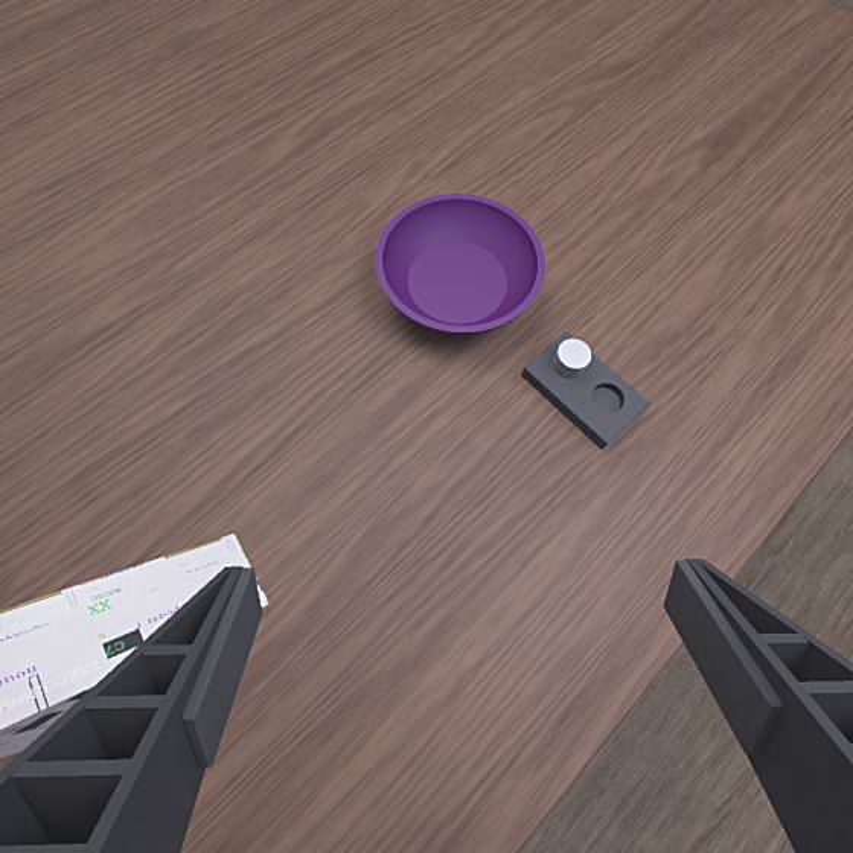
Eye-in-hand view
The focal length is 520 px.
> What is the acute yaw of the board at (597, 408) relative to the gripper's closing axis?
48 deg
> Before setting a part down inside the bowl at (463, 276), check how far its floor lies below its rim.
22 millimeters
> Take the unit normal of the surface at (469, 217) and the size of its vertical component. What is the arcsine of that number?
35 deg
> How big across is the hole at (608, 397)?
19 millimeters
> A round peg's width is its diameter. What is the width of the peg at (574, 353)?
19 millimeters
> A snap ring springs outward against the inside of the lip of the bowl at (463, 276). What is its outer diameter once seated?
95 millimeters
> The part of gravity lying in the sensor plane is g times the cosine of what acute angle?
69 deg
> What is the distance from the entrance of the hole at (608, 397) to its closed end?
7 millimeters
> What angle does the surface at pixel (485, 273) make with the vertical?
90 deg
